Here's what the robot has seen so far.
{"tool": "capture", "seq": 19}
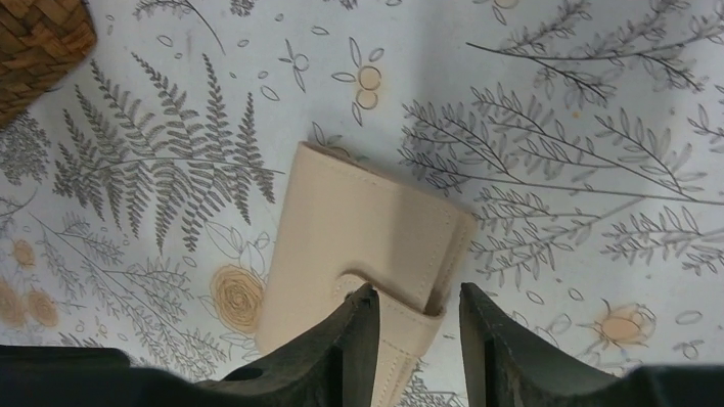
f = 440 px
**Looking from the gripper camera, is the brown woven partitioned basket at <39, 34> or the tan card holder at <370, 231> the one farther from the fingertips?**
The brown woven partitioned basket

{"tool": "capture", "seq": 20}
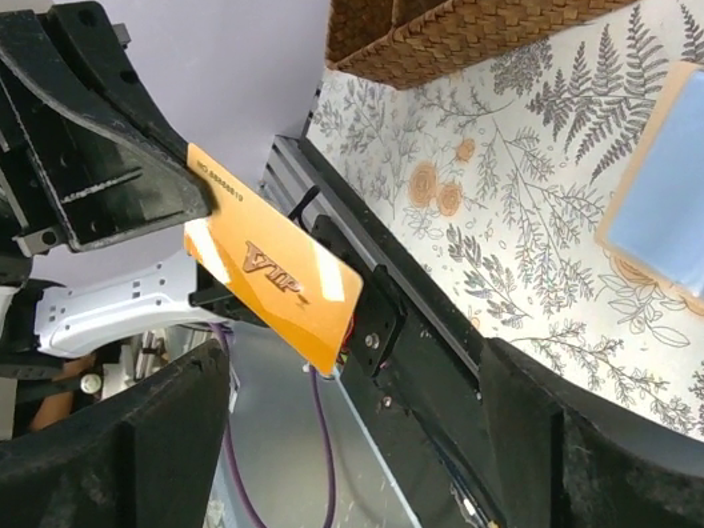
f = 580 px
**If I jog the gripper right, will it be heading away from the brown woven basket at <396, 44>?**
No

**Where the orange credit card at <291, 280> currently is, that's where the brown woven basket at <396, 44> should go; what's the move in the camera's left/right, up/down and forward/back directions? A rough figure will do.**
5 cm to the left; 17 cm down; 21 cm back

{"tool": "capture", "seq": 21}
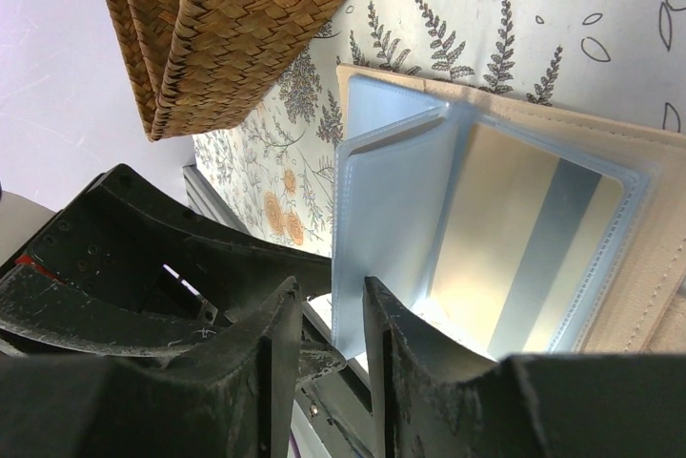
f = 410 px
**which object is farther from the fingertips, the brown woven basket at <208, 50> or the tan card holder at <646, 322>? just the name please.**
The brown woven basket

